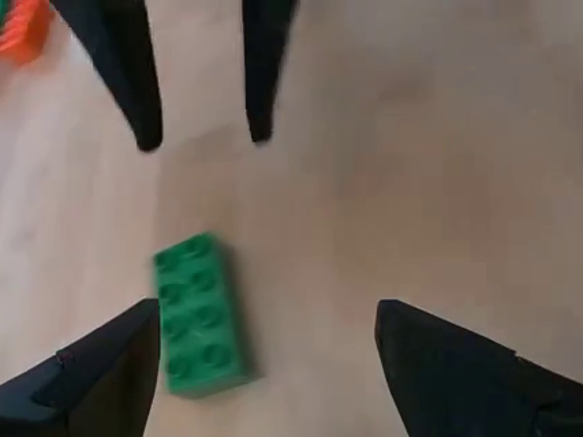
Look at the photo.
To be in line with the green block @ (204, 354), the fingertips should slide 1.9cm left.
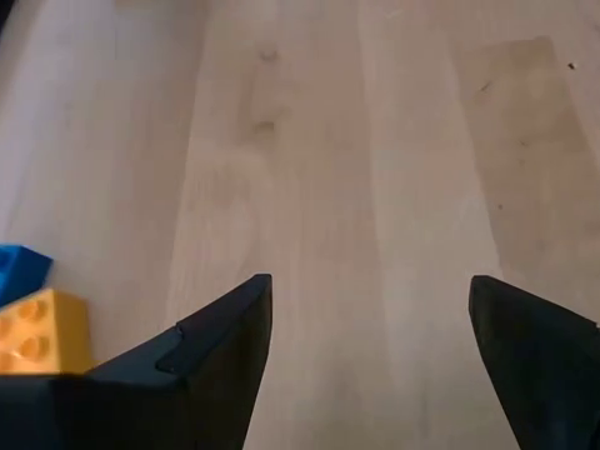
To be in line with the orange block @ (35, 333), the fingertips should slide 12.8cm left.
